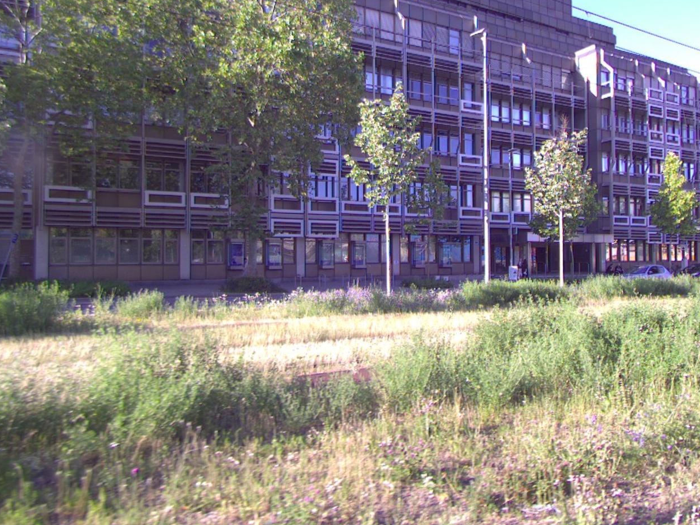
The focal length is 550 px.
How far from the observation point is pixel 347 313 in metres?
11.7

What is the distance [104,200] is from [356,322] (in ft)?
90.3

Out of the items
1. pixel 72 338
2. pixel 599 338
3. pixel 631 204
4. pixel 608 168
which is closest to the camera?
pixel 599 338

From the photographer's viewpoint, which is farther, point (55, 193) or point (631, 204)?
point (631, 204)

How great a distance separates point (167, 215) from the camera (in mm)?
34520

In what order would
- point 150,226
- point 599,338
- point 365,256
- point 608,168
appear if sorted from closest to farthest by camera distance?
1. point 599,338
2. point 150,226
3. point 365,256
4. point 608,168

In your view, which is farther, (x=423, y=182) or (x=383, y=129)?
(x=423, y=182)

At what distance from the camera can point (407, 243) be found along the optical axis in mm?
41906

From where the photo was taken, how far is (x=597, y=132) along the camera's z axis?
5074cm

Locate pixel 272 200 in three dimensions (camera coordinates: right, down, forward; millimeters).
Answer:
(-5145, -3977, 37271)

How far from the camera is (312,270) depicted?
38556 millimetres

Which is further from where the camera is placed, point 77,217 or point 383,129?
point 77,217

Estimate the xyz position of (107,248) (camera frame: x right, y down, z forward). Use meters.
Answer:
(-14.09, -0.81, 33.38)

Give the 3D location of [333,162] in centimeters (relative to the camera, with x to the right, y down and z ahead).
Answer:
(-109, -661, 3801)

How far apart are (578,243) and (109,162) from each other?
1652 inches

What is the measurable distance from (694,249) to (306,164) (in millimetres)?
44907

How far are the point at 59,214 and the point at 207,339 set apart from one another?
26.8 meters

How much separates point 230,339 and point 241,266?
28.5 metres

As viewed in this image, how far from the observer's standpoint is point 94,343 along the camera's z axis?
7.92 meters

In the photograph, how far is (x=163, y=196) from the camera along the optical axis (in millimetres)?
34381

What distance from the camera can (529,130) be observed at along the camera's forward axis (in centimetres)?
4844

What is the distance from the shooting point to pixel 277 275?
37564mm

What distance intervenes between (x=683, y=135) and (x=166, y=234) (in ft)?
174
